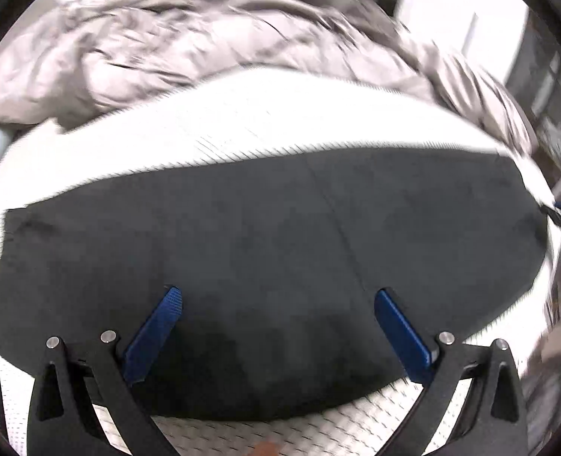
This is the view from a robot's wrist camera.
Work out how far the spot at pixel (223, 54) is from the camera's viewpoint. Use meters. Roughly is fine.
0.44 meters
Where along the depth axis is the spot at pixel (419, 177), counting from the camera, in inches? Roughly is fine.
11 inches
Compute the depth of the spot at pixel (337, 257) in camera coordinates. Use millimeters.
190 millimeters
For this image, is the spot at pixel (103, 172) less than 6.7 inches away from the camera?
No
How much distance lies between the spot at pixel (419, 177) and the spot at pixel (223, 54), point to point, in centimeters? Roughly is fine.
50 centimeters
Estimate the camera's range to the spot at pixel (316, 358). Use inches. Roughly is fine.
6 inches
